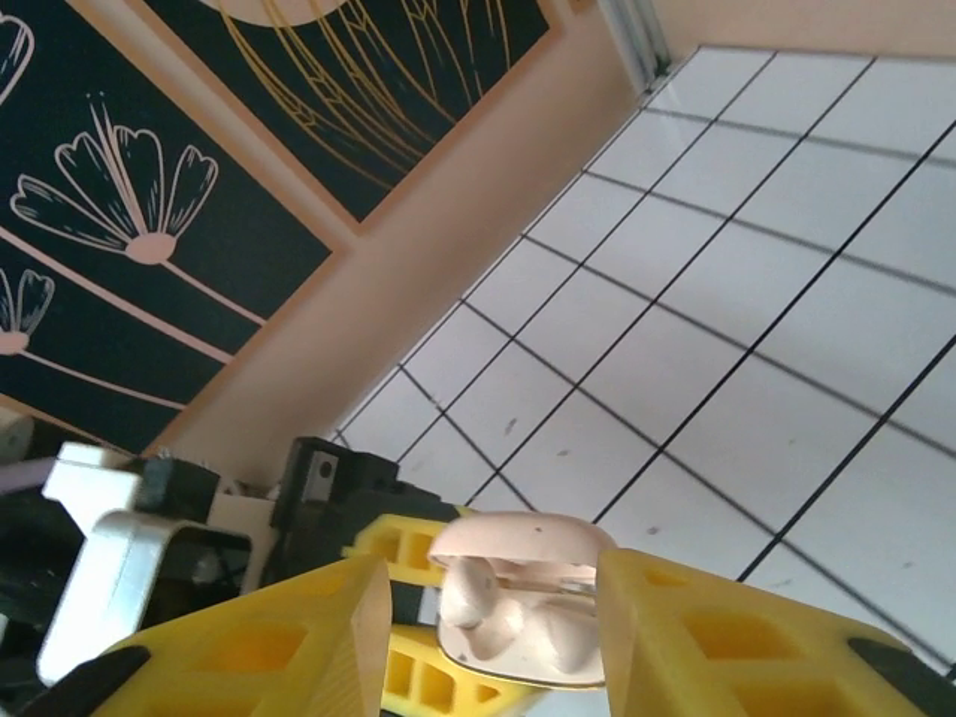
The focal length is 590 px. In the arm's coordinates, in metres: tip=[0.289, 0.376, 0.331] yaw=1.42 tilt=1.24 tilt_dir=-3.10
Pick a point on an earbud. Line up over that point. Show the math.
Earbud: pixel (469, 589)
Spot straight below the gripper: below the image
Gap right in the image ≈ -0.029 m
Gap up in the image ≈ 0.018 m
Image right, in the arm's axes = (cos(yaw), sin(yaw)) = (cos(1.42), sin(1.42)) = (0.150, 0.989)
Image up, in the arm's axes = (-sin(yaw), cos(yaw)) = (-0.989, 0.150)
Move = gap right × image right + gap up × image up = -0.029 × (0.150, 0.989) + 0.018 × (-0.989, 0.150) = (-0.022, -0.026) m
Target = tip + move = (0.289, 0.376) + (-0.022, -0.026) = (0.267, 0.350) m
Distance to move = √((-0.022)² + (-0.026)²) = 0.034 m
Lined up to begin with (within 0.02 m)? 0.034 ≥ 0.02, so no
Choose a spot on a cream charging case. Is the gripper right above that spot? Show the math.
Cream charging case: pixel (516, 605)
Spot straight below the gripper: below the image
Gap right in the image ≈ -0.024 m
Gap up in the image ≈ 0.017 m
Image right, in the arm's axes = (cos(yaw), sin(yaw)) = (cos(1.42), sin(1.42)) = (0.150, 0.989)
Image up, in the arm's axes = (-sin(yaw), cos(yaw)) = (-0.989, 0.150)
Move = gap right × image right + gap up × image up = -0.024 × (0.150, 0.989) + 0.017 × (-0.989, 0.150) = (-0.020, -0.021) m
Target = tip + move = (0.289, 0.376) + (-0.020, -0.021) = (0.269, 0.355) m
Distance to move = √((-0.020)² + (-0.021)²) = 0.029 m
Lined up (within 0.02 m)? 0.029 ≥ 0.02, so no
